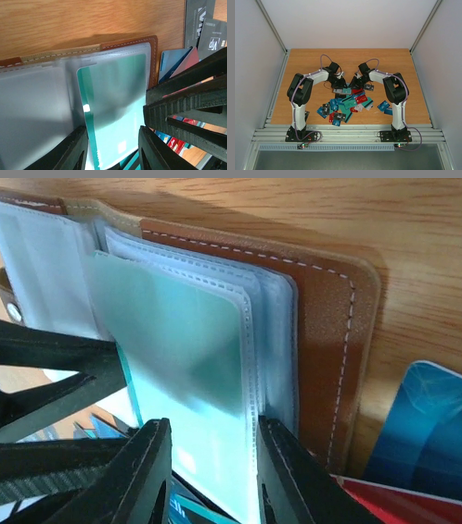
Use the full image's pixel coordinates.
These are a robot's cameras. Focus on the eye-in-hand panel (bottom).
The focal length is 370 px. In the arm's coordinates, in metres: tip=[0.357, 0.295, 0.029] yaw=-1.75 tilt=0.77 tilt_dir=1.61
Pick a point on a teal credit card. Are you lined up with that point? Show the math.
Teal credit card: at (187, 376)
Where the gripper would land if lowered straight down: (231, 421)
Offset right in the picture: about -0.016 m
Offset up in the picture: about 0.006 m
Picture right, in the arm's axes = (cos(yaw), sin(yaw)) = (cos(-1.75), sin(-1.75)) = (-0.178, -0.984)
Picture up, in the arm's axes = (-sin(yaw), cos(yaw)) = (0.984, -0.178)
Move = offset right * picture right + offset up * picture up = -0.016 * (-0.178, -0.984) + 0.006 * (0.984, -0.178) = (0.009, 0.015) m
Goal = tip + move = (0.357, 0.295) + (0.009, 0.015) = (0.366, 0.310) m
Distance to move = sqrt(0.009^2 + 0.015^2) = 0.017 m
Lined up (within 0.02 m)? 0.017 < 0.02, so yes
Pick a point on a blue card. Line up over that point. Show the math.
Blue card: at (437, 431)
Where the gripper would land if lowered straight down: (231, 421)
Offset right in the picture: about 0.042 m
Offset up in the picture: about 0.026 m (measured in the arm's xy plane; from this camera angle, the point appears below the landing spot)
Picture right, in the arm's axes = (cos(yaw), sin(yaw)) = (cos(-1.75), sin(-1.75)) = (-0.178, -0.984)
Picture up, in the arm's axes = (-sin(yaw), cos(yaw)) = (0.984, -0.178)
Move = offset right * picture right + offset up * picture up = 0.042 * (-0.178, -0.984) + 0.026 * (0.984, -0.178) = (0.018, -0.046) m
Goal = tip + move = (0.357, 0.295) + (0.018, -0.046) = (0.375, 0.249) m
Distance to move = sqrt(0.018^2 + (-0.046)^2) = 0.049 m
Lined up already (within 0.02 m)? 0.049 >= 0.02, so no
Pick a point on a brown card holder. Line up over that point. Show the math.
Brown card holder: at (326, 330)
Where the gripper would land if lowered straight down: (231, 421)
Offset right in the picture: about 0.018 m
Offset up in the picture: about 0.037 m
Picture right, in the arm's axes = (cos(yaw), sin(yaw)) = (cos(-1.75), sin(-1.75)) = (-0.178, -0.984)
Picture up, in the arm's axes = (-sin(yaw), cos(yaw)) = (0.984, -0.178)
Move = offset right * picture right + offset up * picture up = 0.018 * (-0.178, -0.984) + 0.037 * (0.984, -0.178) = (0.033, -0.024) m
Goal = tip + move = (0.357, 0.295) + (0.033, -0.024) = (0.390, 0.271) m
Distance to move = sqrt(0.033^2 + (-0.024)^2) = 0.041 m
Lined up already (within 0.02 m)? 0.041 >= 0.02, so no
